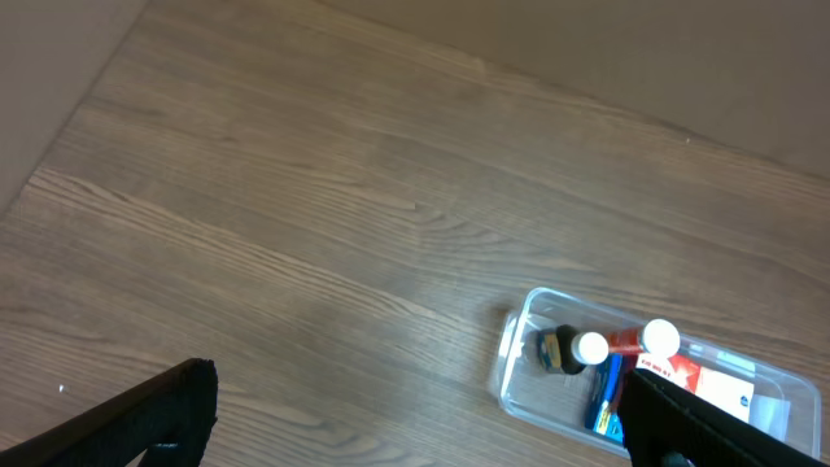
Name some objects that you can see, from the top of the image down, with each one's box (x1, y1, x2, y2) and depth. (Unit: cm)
1. clear plastic bin: [490, 288, 821, 458]; 45.2 cm
2. red bottle white cap: [641, 319, 681, 358]; 38.8 cm
3. black bottle white cap: [571, 332, 610, 365]; 40.7 cm
4. red and white box: [635, 353, 753, 423]; 47.4 cm
5. blue box: [585, 354, 624, 444]; 46.9 cm

